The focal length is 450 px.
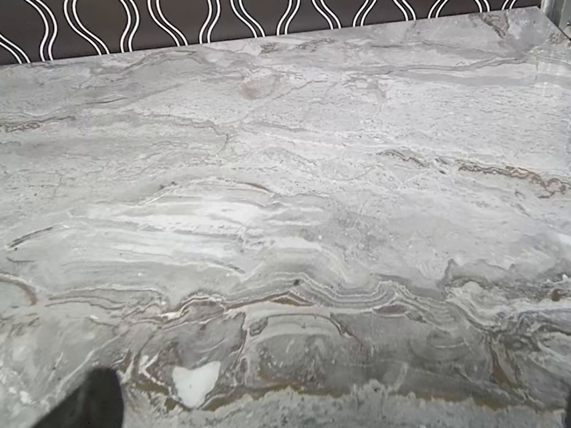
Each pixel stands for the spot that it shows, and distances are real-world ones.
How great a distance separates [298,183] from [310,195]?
0.045ft

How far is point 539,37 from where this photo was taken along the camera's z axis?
0.358m

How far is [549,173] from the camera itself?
10.20 inches

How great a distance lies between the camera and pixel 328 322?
0.742 ft

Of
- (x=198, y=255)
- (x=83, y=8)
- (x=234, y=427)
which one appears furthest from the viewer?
(x=83, y=8)

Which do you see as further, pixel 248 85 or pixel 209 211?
pixel 248 85

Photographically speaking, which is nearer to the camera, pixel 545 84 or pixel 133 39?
pixel 545 84

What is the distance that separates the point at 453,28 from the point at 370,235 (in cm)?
24.8

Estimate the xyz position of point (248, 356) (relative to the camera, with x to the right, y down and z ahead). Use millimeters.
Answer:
(-15, 59, 223)

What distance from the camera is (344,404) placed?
7.93 inches

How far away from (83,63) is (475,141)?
361 mm

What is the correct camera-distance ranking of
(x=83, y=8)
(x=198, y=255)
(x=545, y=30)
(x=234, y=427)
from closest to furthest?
(x=234, y=427) < (x=198, y=255) < (x=545, y=30) < (x=83, y=8)

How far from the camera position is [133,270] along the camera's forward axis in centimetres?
26.7

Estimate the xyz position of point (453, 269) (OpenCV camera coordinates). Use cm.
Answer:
(8.8, 2.6, 23.1)

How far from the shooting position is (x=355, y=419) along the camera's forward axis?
7.76 inches

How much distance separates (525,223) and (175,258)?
19.7cm

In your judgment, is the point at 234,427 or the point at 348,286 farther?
the point at 348,286

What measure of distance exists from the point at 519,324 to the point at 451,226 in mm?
61

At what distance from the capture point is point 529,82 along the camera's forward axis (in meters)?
0.320

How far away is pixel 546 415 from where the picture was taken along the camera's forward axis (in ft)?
0.599

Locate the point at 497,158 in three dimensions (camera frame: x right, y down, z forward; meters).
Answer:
(0.138, -0.034, 0.274)

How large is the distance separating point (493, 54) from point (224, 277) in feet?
0.917

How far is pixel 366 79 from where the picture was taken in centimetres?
35.4
